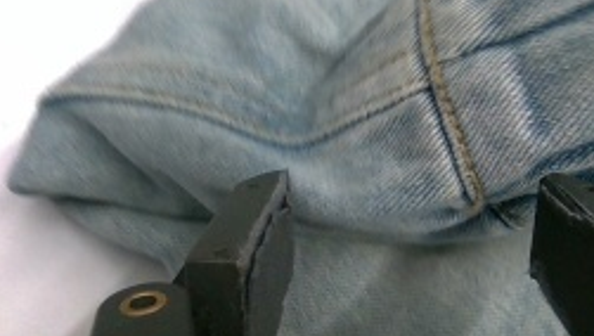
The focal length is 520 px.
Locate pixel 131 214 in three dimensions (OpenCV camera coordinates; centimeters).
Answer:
(-3.7, 1.1, 12.2)

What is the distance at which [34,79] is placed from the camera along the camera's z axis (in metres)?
0.178

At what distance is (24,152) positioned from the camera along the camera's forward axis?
0.385ft

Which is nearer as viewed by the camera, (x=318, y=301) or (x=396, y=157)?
(x=396, y=157)

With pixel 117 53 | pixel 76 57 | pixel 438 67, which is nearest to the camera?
pixel 438 67

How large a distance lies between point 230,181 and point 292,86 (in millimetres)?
30

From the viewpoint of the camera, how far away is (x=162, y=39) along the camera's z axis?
12.3cm

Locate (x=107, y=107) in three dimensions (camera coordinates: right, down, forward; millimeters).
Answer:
(-37, -12, 108)

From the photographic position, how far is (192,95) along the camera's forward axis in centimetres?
10.8

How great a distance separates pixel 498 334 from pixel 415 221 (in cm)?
5.3

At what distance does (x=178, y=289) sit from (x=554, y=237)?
2.46 inches

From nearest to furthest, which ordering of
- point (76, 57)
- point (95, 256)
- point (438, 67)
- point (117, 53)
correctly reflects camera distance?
point (438, 67), point (117, 53), point (95, 256), point (76, 57)

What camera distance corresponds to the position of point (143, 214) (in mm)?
122

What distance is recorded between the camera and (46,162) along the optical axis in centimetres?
11.4

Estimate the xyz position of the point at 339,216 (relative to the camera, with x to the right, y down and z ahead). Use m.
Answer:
(0.009, 0.010, 0.103)

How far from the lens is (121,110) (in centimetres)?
10.7

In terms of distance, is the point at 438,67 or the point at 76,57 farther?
the point at 76,57

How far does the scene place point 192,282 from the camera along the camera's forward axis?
71 mm

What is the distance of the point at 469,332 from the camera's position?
0.411 feet

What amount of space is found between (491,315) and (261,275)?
8.0cm

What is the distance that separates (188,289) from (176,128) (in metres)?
0.041

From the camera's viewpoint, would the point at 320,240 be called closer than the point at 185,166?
No
